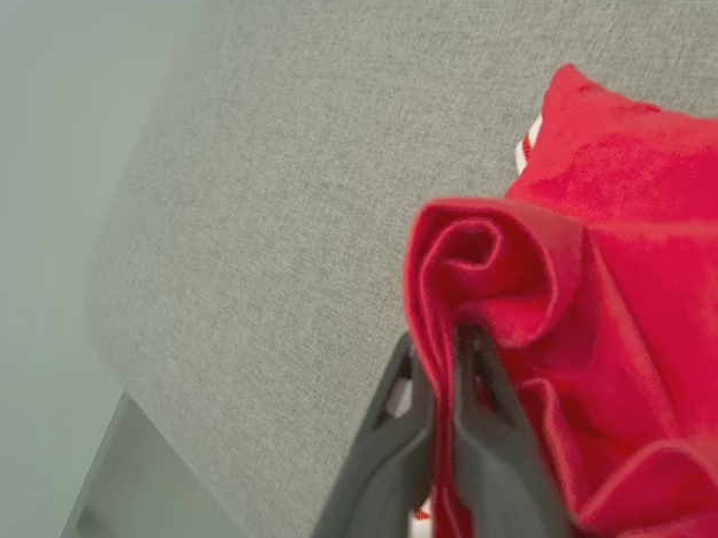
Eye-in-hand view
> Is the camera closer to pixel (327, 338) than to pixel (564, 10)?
No.
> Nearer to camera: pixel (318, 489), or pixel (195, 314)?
pixel (318, 489)
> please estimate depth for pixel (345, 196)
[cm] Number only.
26.0
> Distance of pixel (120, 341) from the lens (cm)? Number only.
38.7
